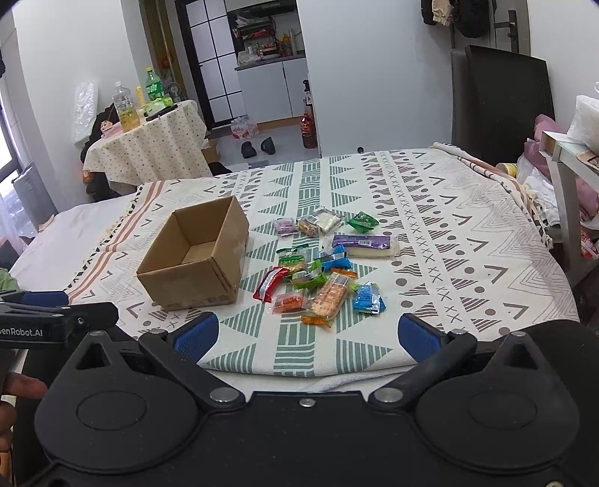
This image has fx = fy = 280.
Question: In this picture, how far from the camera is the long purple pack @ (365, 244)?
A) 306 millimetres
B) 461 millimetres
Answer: B

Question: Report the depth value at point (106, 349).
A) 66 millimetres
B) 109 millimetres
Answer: A

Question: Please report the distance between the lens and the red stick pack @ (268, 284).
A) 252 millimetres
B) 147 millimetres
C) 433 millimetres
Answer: C

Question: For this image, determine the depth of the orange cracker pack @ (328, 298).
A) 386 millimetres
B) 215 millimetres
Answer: A

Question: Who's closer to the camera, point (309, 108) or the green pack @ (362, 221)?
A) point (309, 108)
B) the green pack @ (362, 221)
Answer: B

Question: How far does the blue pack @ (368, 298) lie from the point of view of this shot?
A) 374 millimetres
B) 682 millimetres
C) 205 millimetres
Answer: A

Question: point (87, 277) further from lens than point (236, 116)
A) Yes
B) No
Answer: B

